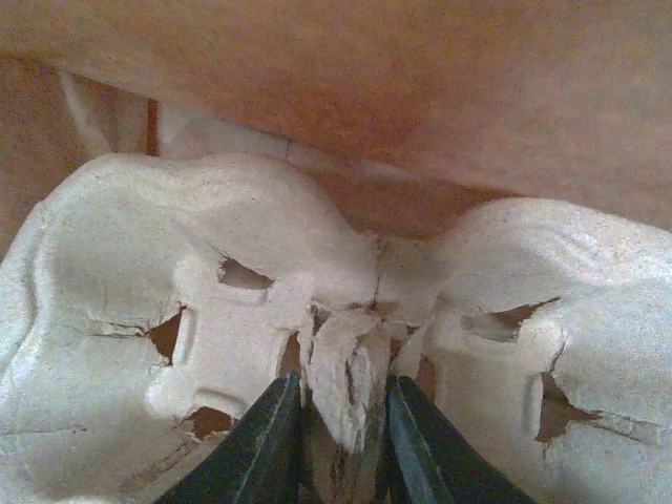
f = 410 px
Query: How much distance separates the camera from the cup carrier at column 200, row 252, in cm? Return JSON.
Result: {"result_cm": 12.9}
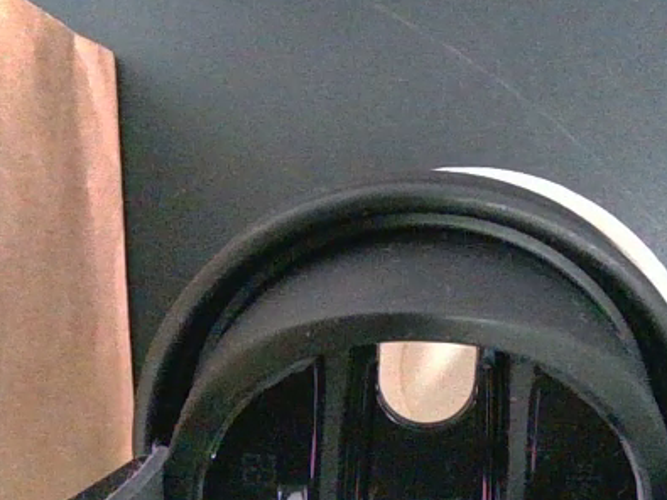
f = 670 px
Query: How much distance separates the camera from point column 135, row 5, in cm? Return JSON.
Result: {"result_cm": 28.4}
